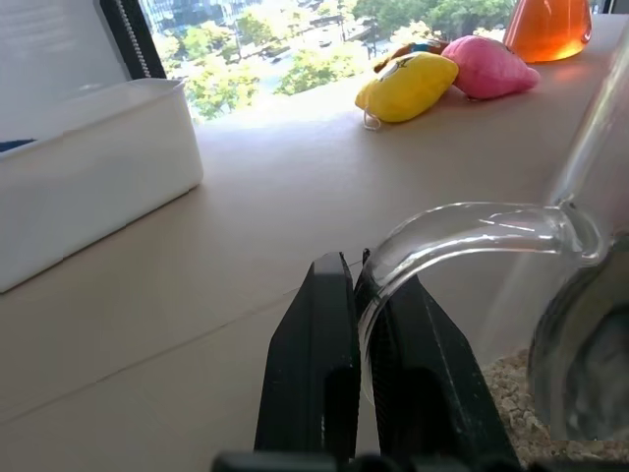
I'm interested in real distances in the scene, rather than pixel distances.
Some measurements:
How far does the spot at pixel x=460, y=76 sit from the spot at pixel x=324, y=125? 14.8 centimetres.
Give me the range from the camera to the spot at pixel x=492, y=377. 13.3 centimetres.
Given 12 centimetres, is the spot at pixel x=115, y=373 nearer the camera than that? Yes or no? No.
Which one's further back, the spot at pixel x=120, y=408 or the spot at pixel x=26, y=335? The spot at pixel x=26, y=335.
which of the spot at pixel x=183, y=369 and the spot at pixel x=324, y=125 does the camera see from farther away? The spot at pixel x=324, y=125.
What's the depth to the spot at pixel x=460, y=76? 37.5 centimetres.
